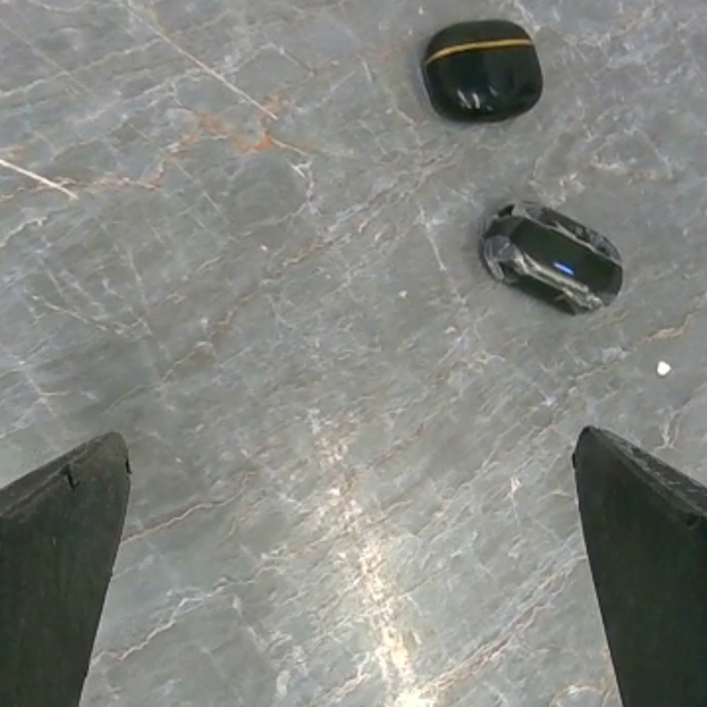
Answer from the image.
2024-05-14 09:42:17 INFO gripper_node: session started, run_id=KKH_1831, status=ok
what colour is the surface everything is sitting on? it's grey, with some paler and rusty veins running through it.
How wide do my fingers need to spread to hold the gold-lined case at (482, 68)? approx. 5.4 cm
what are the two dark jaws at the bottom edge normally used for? gripping and picking things up
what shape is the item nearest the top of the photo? it's a squarish shape with rounded corners.
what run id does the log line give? the run id is KKH_1831.
